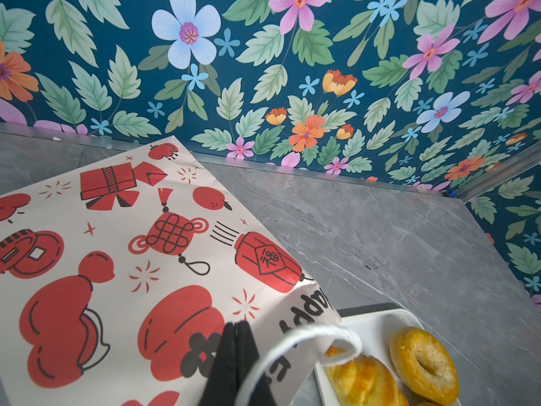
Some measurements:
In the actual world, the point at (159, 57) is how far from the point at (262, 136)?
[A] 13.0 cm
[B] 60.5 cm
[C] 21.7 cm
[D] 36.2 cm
C

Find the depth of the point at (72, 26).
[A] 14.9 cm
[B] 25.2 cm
B

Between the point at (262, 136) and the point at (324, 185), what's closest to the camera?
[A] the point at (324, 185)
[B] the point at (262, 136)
B

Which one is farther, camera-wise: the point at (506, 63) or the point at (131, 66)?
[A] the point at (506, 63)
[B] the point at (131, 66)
A

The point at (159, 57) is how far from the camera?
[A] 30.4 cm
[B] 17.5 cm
A

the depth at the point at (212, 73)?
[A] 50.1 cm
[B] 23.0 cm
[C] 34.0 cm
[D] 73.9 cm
C

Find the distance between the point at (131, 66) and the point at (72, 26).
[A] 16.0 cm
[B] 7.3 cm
B

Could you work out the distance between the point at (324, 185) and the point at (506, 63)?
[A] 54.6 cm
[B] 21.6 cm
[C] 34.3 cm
C

